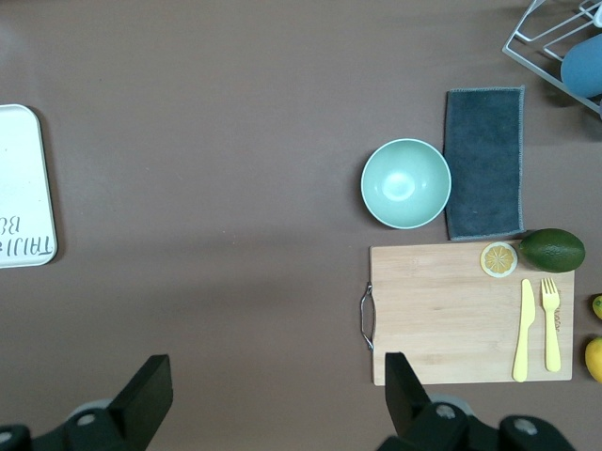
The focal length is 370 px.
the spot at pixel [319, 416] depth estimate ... 62.7 cm.
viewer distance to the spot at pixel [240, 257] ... 60.6 cm.
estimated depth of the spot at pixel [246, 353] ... 62.1 cm.
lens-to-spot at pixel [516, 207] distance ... 58.6 cm.
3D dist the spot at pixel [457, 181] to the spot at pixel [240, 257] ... 37.5 cm.
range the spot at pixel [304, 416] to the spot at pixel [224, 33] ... 65.2 cm.
